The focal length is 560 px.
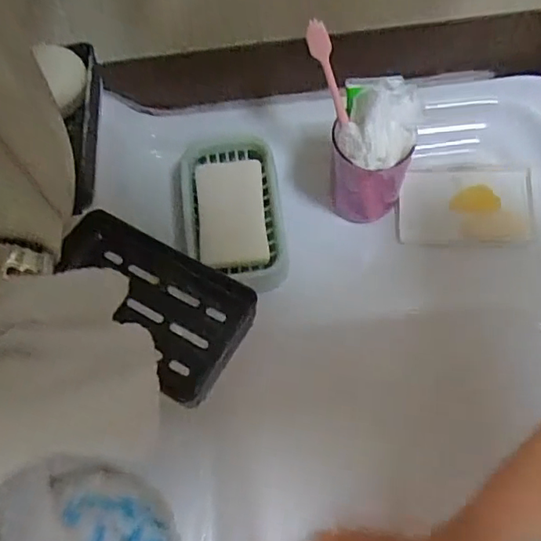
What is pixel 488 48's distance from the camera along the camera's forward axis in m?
0.534

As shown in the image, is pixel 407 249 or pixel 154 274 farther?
pixel 407 249

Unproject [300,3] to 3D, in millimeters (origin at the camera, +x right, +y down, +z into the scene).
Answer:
(25, -221, 464)

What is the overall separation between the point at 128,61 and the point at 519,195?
0.371 meters

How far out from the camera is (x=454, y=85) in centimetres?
54.7

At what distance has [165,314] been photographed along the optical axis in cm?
35.2

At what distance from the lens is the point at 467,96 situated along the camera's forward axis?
1.784 ft

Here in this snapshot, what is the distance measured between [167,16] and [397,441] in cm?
42.4

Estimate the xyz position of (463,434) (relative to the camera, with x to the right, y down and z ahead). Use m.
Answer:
(0.173, 0.147, 0.503)

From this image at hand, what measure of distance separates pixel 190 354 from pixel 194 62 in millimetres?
290

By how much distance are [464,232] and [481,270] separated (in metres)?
0.038

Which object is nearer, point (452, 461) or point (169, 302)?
point (169, 302)

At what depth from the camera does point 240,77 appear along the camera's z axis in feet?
1.723

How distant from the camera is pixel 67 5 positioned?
0.444 metres

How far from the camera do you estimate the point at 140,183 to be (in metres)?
0.511

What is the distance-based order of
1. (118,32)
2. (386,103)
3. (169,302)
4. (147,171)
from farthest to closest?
(147,171) > (118,32) > (386,103) > (169,302)

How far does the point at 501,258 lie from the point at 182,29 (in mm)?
341

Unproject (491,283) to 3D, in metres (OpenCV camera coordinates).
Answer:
(0.194, 0.011, 0.492)

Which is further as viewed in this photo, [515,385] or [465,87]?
[465,87]

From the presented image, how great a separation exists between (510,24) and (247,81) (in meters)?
0.242

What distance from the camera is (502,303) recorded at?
0.482m

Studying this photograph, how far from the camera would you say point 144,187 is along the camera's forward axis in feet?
1.673

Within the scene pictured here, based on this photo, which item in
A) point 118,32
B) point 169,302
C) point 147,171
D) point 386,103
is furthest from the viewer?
point 147,171
